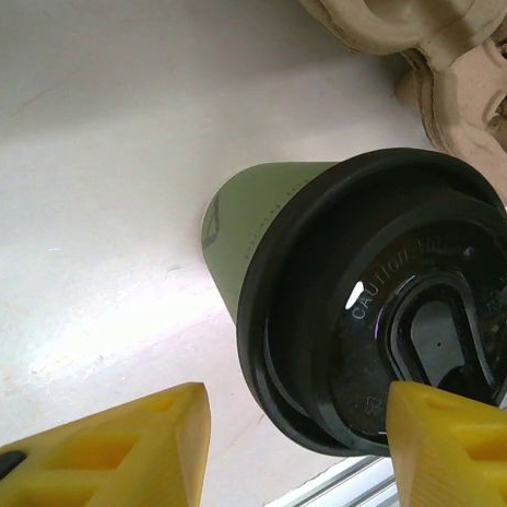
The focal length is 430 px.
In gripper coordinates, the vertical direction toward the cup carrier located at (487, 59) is up.
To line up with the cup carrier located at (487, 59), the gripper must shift right.
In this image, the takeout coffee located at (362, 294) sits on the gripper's right.
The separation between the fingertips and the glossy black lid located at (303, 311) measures 2.0 cm.
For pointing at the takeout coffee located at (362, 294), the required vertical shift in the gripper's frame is up.
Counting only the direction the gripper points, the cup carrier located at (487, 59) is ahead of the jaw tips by 17.8 cm.
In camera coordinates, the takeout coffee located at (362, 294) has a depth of 9.4 cm.
